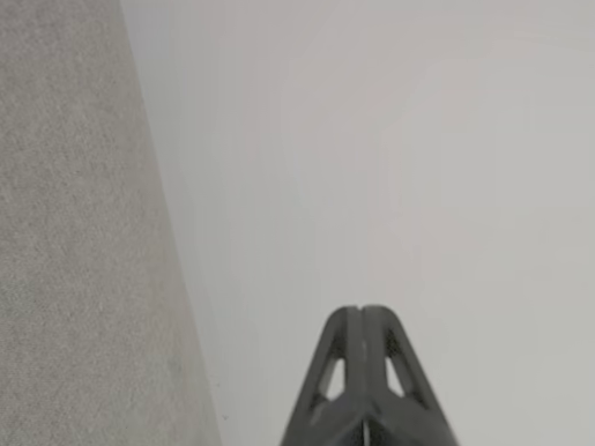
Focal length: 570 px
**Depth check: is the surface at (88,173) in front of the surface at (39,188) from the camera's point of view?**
no

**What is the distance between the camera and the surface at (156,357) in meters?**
0.372 metres

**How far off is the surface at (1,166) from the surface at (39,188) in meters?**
0.024 metres

